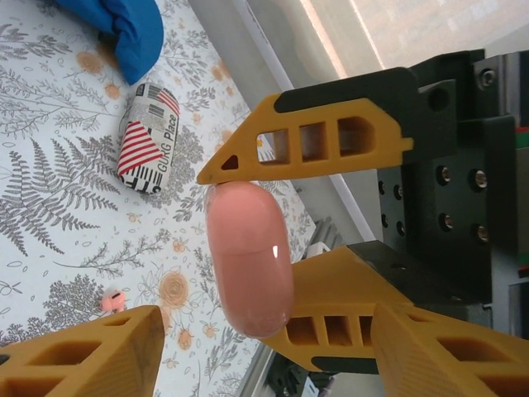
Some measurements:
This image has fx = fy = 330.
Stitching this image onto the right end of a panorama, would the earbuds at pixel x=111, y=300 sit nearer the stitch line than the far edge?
yes
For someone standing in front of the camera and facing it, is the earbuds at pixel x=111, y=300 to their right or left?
right
